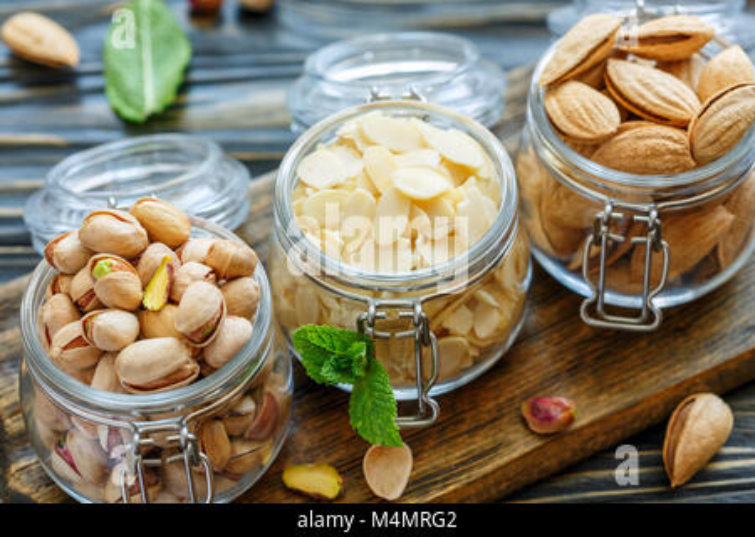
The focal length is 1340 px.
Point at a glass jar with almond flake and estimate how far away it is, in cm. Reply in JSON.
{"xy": [405, 239], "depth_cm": 41.1}
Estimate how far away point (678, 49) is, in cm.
43.9
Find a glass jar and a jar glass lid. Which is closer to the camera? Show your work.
Glass jar: at (408, 292), depth ~ 40.3 cm
Jar glass lid: at (136, 180), depth ~ 49.8 cm
Comparison: 40.3 < 49.8
Closer to the camera: glass jar
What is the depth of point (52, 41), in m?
0.557
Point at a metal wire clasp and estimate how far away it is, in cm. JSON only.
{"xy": [599, 289], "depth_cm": 44.0}
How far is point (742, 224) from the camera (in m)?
0.442
